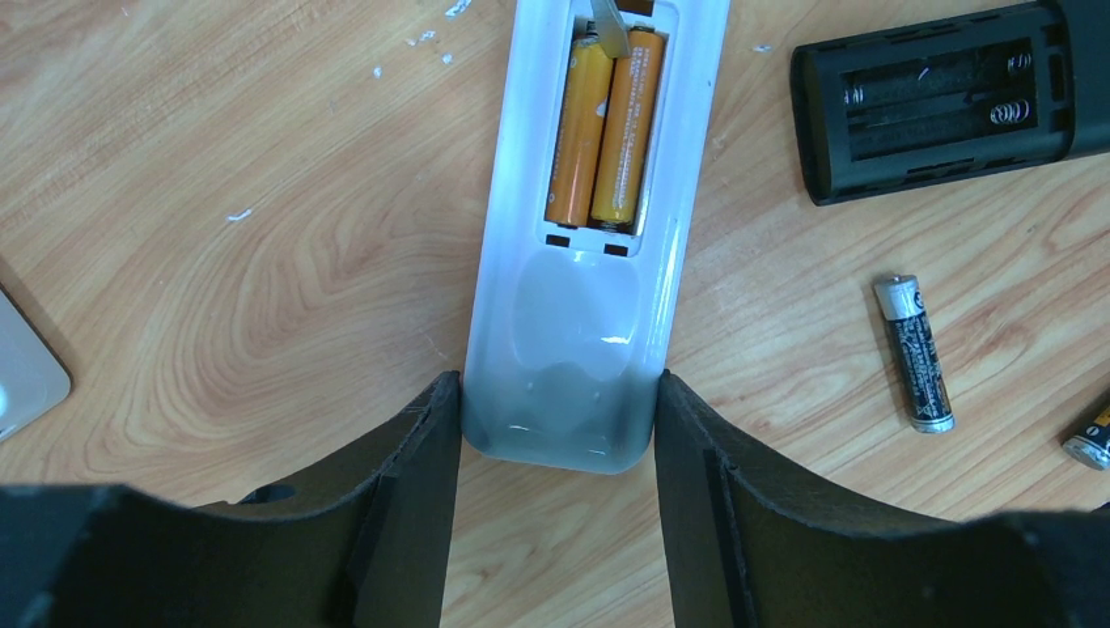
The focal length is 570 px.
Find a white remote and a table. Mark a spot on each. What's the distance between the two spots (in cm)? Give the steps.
White remote: at (564, 340), depth ≈ 13.8 cm
Table: at (262, 196), depth ≈ 14.7 cm
Gap across the image ≈ 8.8 cm
Depth gap = 14.7 - 13.8 = 0.9 cm
Distance = √(gap across the image² + depth gap²) = √(8.8² + 0.9²) = 8.8 cm
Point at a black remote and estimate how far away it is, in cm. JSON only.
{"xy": [928, 105], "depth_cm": 14.2}
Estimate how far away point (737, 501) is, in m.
0.080
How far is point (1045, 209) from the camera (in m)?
0.151
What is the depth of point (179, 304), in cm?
14.9
